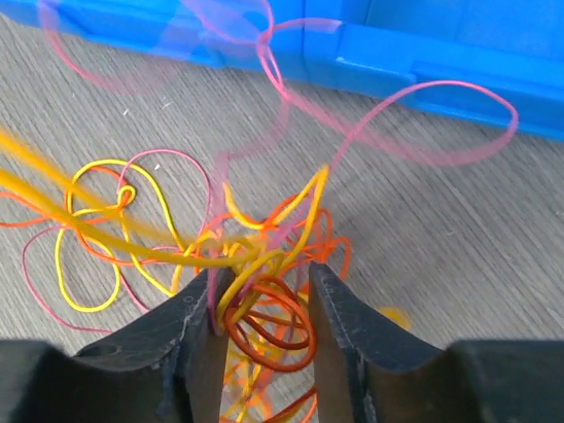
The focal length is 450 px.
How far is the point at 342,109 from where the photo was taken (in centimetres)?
21.5

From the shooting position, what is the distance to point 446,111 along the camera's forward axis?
0.179m

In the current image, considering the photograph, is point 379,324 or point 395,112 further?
point 395,112

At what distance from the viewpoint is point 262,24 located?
16.0 cm

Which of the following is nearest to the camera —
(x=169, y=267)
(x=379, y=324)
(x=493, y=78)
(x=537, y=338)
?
(x=379, y=324)

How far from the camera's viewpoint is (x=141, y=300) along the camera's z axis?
22.4 cm

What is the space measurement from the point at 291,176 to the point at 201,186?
0.151 feet

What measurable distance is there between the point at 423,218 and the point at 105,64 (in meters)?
0.182

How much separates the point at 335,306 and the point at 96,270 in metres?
0.168

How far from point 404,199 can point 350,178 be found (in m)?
0.027

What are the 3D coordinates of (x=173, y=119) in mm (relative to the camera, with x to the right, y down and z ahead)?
(-56, -47, 229)

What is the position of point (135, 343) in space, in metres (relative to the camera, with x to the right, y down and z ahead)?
(-0.026, 0.024, 0.079)

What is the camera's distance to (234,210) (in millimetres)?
218

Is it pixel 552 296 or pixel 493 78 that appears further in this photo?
pixel 552 296

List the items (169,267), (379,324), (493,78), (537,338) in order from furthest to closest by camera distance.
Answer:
(169,267)
(537,338)
(493,78)
(379,324)

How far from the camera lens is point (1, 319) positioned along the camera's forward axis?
236mm

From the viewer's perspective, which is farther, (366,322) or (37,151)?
(37,151)

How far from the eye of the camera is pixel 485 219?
200 millimetres

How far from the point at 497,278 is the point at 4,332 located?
0.251 meters

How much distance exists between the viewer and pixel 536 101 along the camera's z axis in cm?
15.4

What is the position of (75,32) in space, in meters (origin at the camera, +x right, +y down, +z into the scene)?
(-0.096, -0.083, 0.206)

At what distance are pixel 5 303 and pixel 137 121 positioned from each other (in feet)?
0.398

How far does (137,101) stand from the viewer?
0.233 meters
